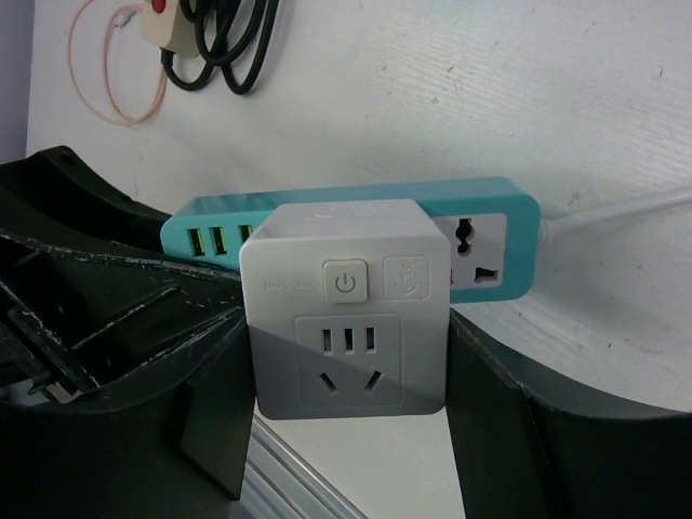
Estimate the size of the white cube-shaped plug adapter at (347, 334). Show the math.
Actual size ≈ 7.3 cm
Endpoints: (343, 202), (351, 416)
Size in the image = sqrt((351 - 343)^2 + (416 - 202)^2) = 214 px
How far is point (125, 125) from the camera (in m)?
0.428
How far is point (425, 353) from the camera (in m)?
0.122
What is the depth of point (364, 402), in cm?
12.6
